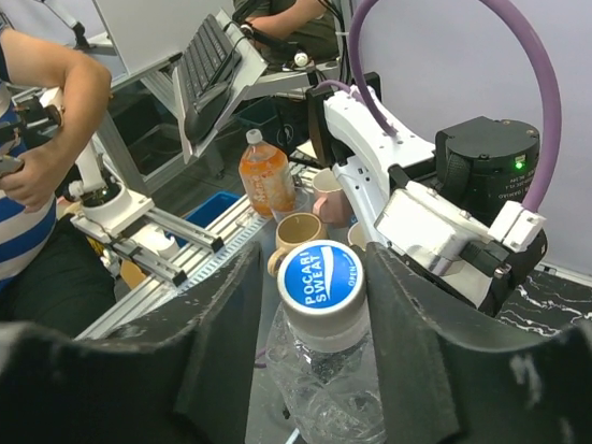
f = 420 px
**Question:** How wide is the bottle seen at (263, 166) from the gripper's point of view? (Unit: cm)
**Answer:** 10.3

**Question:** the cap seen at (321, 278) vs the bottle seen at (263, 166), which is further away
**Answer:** bottle

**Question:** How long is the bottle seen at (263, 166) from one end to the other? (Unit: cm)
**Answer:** 17.1

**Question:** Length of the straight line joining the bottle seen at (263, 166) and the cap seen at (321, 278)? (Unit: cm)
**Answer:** 74.8

